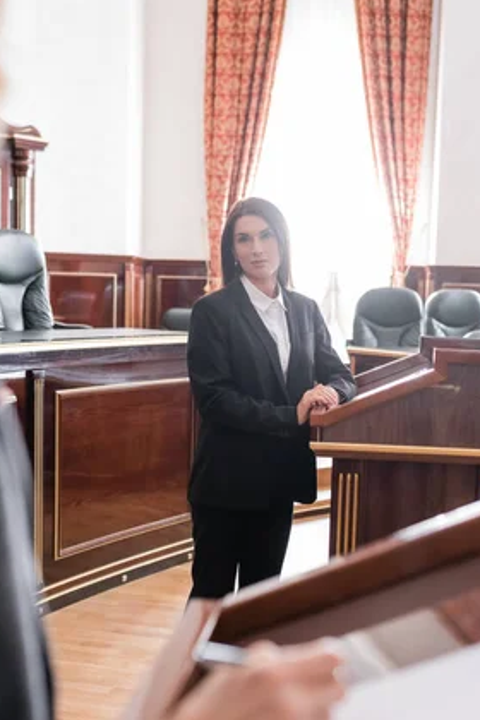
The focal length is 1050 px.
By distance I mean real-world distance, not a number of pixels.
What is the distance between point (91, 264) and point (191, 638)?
7.75 metres

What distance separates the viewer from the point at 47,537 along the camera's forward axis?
3752 millimetres

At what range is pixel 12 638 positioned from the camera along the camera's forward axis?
1.65ft

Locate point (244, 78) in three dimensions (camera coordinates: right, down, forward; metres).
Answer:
(0.03, -2.28, 8.58)

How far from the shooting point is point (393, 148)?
333 inches

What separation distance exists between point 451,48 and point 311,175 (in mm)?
1472

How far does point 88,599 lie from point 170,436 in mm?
761

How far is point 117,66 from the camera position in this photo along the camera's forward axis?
8302mm

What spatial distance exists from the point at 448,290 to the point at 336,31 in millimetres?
2546

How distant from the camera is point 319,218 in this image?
28.4 feet

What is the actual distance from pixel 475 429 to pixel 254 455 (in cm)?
56

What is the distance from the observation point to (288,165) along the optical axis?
8.73 meters

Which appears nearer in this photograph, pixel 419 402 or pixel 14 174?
pixel 419 402

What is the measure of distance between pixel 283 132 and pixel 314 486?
20.9ft

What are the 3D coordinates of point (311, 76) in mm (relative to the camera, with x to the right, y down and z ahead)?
(586, -2333, 8715)

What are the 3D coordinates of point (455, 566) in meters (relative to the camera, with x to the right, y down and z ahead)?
(0.13, 0.13, 0.64)

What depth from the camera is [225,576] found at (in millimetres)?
2796

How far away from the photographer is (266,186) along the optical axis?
8.77m

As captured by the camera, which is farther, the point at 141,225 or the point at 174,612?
the point at 141,225

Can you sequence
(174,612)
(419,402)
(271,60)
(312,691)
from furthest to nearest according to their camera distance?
(271,60), (174,612), (419,402), (312,691)

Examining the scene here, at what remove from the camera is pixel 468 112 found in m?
8.37

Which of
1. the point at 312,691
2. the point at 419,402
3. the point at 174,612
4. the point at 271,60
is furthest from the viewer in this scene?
the point at 271,60
